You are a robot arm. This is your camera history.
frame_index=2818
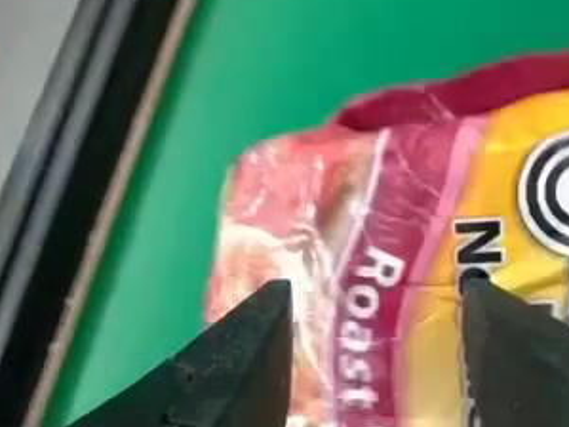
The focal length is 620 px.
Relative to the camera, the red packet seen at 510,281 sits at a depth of 10.2 centimeters.
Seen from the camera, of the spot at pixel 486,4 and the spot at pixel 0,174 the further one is the spot at pixel 0,174.
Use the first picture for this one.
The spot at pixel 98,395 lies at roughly 19.1 centimeters from the camera.
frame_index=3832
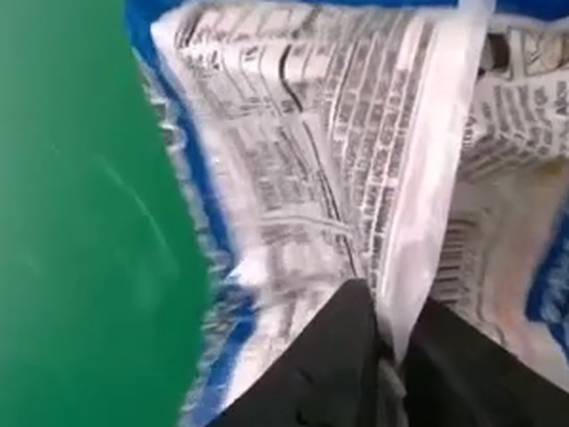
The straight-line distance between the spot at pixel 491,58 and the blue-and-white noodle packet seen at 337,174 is 3.4 centimeters.
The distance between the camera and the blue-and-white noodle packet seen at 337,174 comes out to 10.7 centimeters.
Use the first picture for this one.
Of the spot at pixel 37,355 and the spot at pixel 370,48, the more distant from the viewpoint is the spot at pixel 37,355.
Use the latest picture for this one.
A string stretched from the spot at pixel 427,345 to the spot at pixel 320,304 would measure 4.5 centimeters.
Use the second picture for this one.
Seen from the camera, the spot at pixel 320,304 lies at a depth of 12.2 centimeters.
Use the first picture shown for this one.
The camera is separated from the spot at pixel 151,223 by 19.5 centimeters.
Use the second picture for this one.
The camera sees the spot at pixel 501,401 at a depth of 6.3 centimeters.
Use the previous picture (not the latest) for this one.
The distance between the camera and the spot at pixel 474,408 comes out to 10.1 centimeters.
